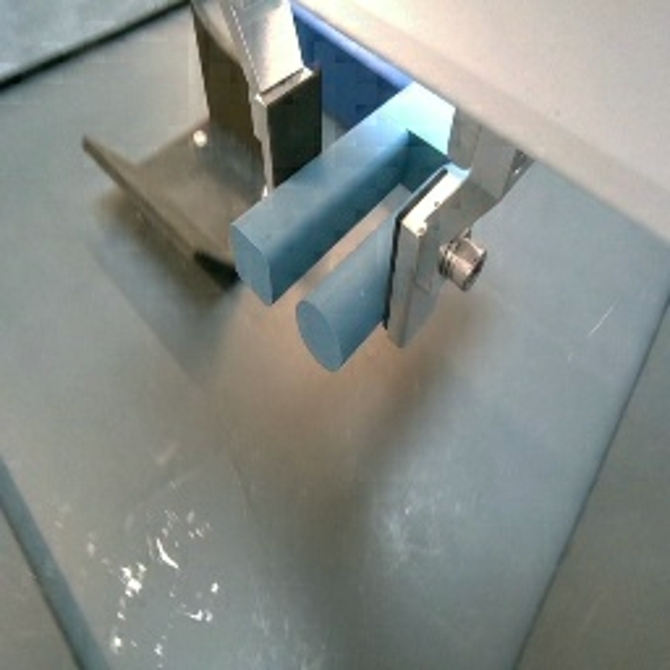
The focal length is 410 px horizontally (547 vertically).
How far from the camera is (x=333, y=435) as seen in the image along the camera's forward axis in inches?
8.28

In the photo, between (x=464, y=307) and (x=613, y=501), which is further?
(x=464, y=307)

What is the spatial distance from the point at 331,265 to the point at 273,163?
12.2 cm

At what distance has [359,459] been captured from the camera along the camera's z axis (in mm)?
205

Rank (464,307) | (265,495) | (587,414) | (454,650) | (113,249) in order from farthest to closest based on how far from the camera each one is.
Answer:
(113,249), (464,307), (587,414), (265,495), (454,650)

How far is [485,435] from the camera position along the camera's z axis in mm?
211

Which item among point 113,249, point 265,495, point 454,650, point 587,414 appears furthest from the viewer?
point 113,249

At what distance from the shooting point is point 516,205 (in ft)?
0.978

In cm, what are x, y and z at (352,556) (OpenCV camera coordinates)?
(1.1, 7.5, 18.3)

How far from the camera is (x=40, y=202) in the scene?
29.3cm

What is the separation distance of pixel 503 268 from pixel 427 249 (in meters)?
0.182

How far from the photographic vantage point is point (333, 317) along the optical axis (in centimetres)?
12.2

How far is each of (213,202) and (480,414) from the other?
20.1 cm

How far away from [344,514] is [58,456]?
0.144 meters

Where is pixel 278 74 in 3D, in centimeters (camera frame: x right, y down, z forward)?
(-1.6, -6.6, 13.7)

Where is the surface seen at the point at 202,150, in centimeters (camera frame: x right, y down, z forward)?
(-9.5, -10.6, 31.2)

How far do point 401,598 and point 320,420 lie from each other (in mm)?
74

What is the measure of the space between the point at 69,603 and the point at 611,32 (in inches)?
8.74

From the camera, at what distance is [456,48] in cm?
7.2

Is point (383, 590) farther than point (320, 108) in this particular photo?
Yes

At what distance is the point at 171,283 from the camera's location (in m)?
0.258

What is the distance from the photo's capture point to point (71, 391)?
22.0 cm

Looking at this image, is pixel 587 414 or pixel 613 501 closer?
pixel 613 501
